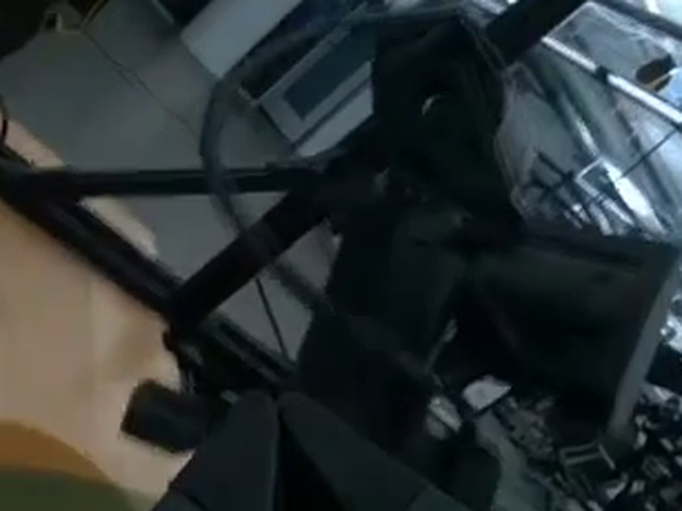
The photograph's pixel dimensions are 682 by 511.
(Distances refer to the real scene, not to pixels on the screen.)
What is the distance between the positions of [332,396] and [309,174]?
457mm

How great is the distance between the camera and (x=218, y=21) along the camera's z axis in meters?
4.782

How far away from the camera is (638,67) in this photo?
4.702 m

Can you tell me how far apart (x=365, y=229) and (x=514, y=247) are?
0.202ft

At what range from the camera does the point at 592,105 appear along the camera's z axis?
15.907 ft

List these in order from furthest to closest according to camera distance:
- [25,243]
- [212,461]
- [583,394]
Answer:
[25,243] > [583,394] > [212,461]

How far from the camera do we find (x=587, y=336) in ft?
0.907

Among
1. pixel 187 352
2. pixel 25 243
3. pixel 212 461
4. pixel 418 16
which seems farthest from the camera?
pixel 187 352

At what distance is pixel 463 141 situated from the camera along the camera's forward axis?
314 millimetres

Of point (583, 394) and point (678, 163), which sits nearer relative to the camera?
point (583, 394)

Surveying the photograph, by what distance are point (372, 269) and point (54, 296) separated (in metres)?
0.398

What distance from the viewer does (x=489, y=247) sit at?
1.004 feet

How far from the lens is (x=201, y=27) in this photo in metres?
4.796

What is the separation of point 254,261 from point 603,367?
52.6 cm

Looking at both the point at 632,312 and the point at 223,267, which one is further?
the point at 223,267

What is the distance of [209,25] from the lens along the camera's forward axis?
4.790 m

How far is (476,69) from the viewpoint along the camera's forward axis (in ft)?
1.056

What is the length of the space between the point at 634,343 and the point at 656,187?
491.0cm

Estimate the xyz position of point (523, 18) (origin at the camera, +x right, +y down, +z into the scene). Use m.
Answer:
(0.159, -0.213, 0.700)

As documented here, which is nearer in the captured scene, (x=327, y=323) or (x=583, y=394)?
(x=583, y=394)

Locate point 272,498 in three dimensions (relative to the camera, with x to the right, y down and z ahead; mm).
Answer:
(-7, 24, 70)

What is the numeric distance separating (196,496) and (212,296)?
2.371 ft

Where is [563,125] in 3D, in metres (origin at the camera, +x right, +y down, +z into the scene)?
(1.361, -0.810, 4.891)
